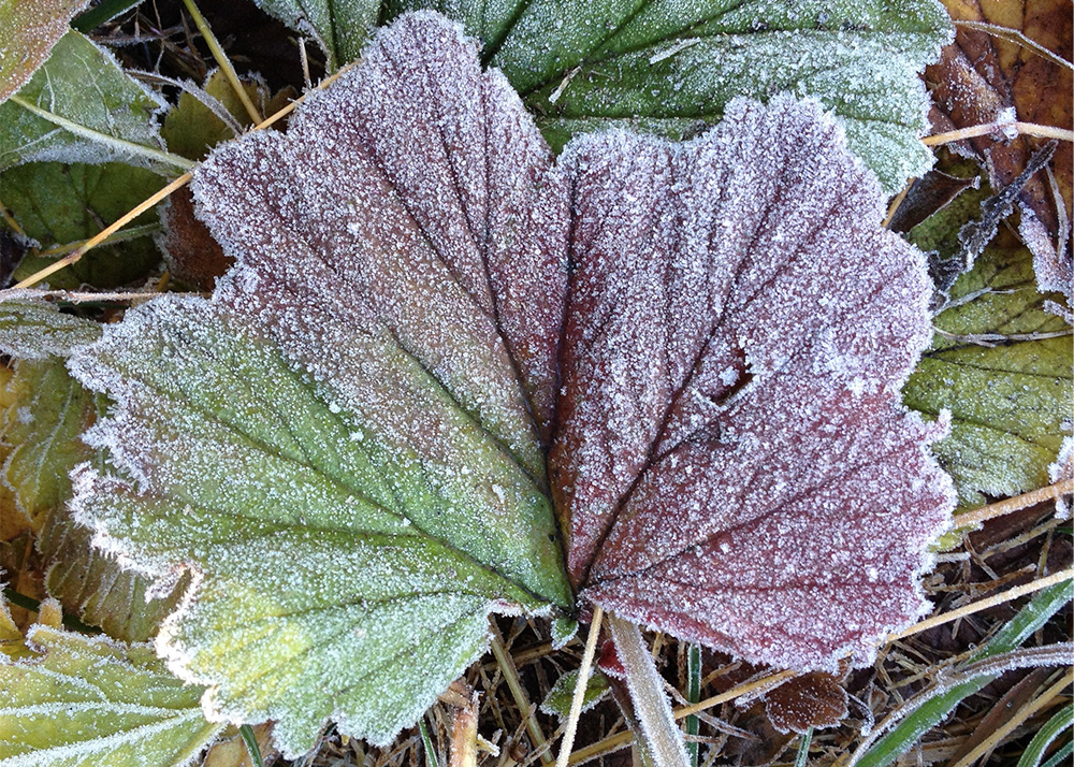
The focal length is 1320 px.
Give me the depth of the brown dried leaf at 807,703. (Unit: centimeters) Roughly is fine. 13 centimeters
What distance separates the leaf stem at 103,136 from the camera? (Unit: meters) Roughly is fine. 0.13 meters
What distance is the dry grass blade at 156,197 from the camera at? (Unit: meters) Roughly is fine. 0.13 meters
